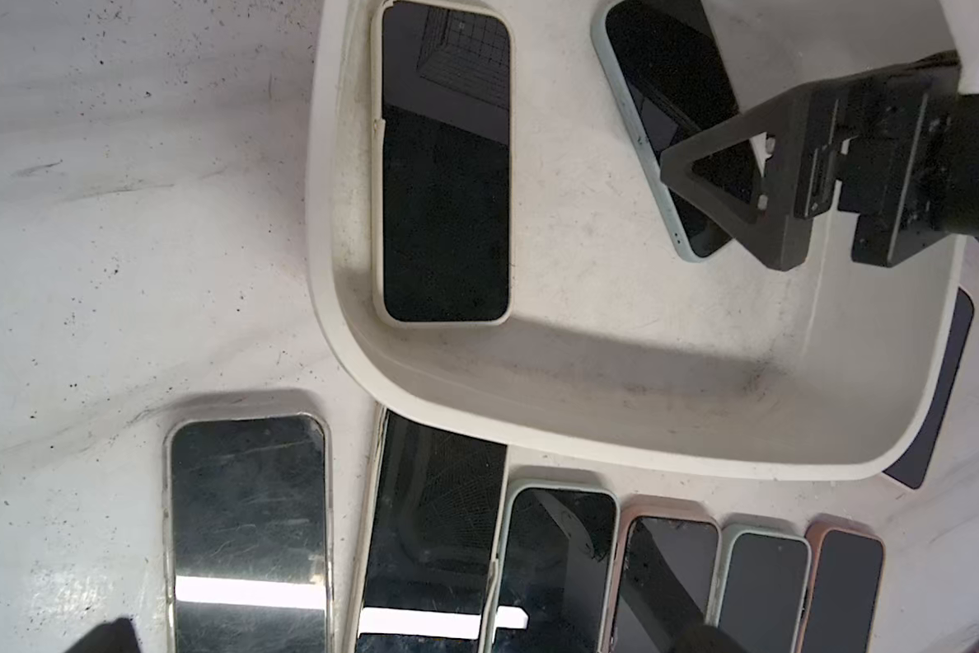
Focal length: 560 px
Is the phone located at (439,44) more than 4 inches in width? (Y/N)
N
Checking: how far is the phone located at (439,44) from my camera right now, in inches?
11.1 inches
